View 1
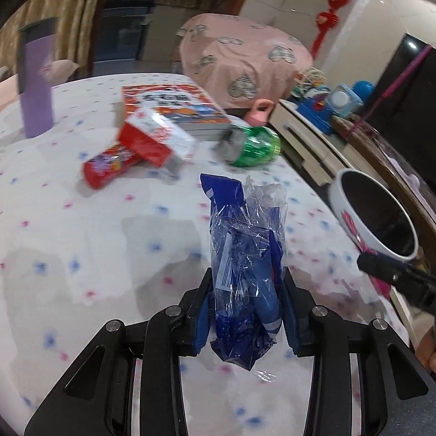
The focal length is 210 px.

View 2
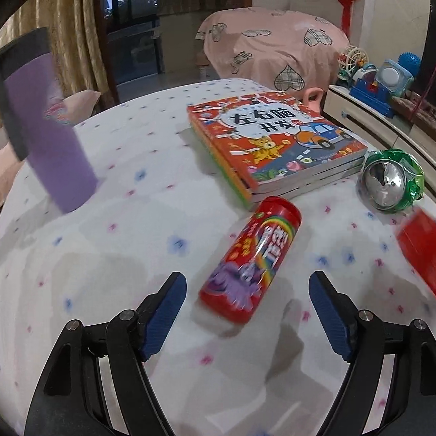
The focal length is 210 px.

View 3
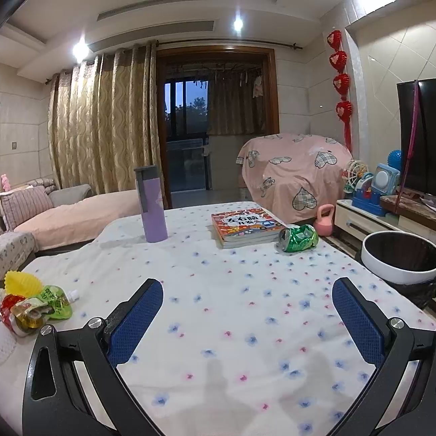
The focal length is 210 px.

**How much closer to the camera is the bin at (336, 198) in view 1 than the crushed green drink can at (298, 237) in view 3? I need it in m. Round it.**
0.15

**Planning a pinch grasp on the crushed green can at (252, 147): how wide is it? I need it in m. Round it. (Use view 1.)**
0.09

